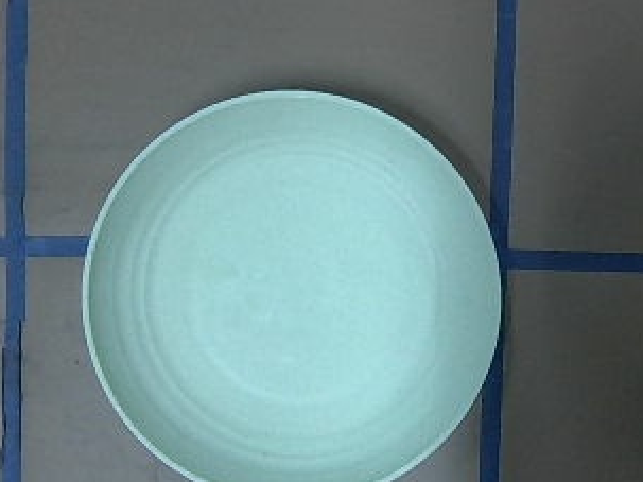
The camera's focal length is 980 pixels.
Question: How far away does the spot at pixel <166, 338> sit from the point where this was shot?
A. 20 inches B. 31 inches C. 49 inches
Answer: A

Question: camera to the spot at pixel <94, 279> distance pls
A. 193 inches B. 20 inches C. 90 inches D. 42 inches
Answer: B

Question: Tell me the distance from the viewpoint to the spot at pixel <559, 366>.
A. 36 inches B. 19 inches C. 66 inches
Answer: B

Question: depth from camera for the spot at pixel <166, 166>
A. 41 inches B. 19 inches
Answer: B

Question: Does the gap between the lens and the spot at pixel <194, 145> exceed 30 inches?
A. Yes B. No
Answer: B

